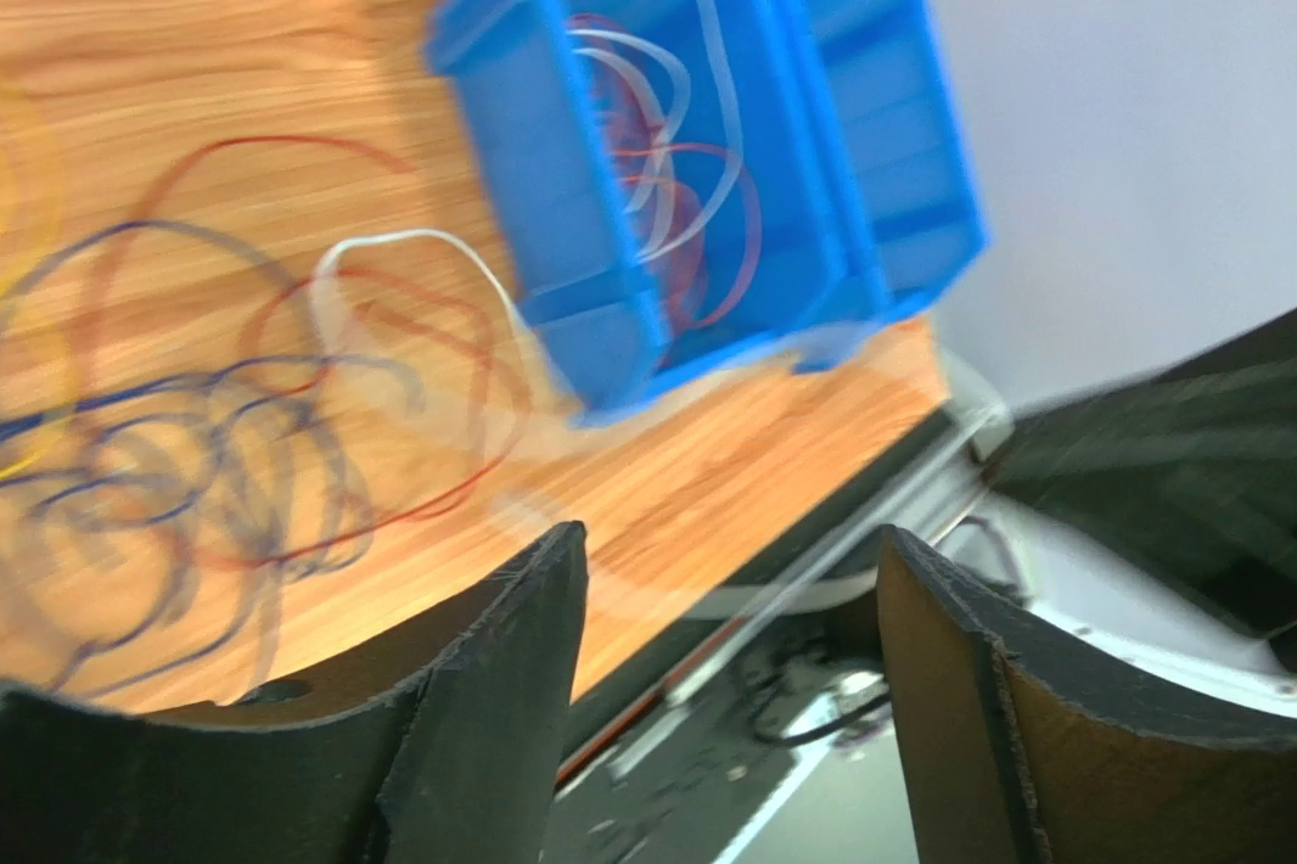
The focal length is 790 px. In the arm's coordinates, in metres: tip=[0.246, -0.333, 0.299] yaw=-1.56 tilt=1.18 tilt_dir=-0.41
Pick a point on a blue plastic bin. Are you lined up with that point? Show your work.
Blue plastic bin: pixel (500, 46)
Where the gripper would land if lowered vertically: (285, 542)
Offset right in the picture ≈ 0.052 m
Offset up in the picture ≈ 0.229 m
Picture right, in the arm's axes = (cos(yaw), sin(yaw)) = (cos(-1.56), sin(-1.56)) = (0.011, -1.000)
Picture up, in the arm's axes = (-sin(yaw), cos(yaw)) = (1.000, 0.011)
Move = offset right × picture right + offset up × picture up = 0.052 × (0.011, -1.000) + 0.229 × (1.000, 0.011) = (0.230, -0.049) m
New position = tip + move = (0.246, -0.333) + (0.230, -0.049) = (0.476, -0.382) m
Length of the move = √(0.230² + (-0.049)²) = 0.235 m
Lined up (within 0.02 m)? 0.235 ≥ 0.02, so no
